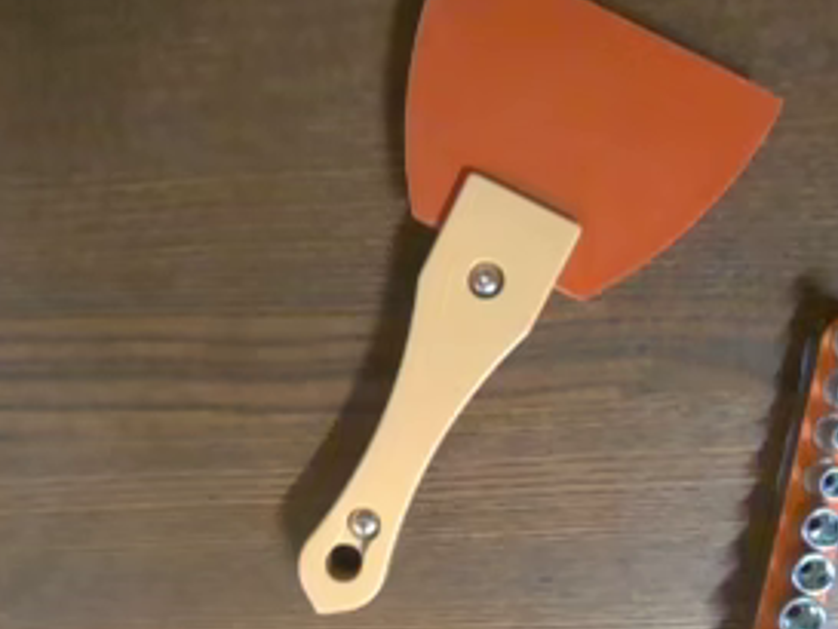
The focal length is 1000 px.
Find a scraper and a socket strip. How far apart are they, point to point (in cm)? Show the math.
Scraper: pixel (483, 311), depth ≈ 27.3 cm
Socket strip: pixel (811, 535), depth ≈ 27.2 cm
Difference in the image plane ≈ 10.9 cm
Depth difference = 27.3 − 27.2 = 0.1 cm
Distance = √(difference in the image plane² + depth difference²) = √(10.9² + 0.1²) = 10.9 cm
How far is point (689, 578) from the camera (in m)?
0.294
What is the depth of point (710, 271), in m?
0.283
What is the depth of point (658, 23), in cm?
27.6
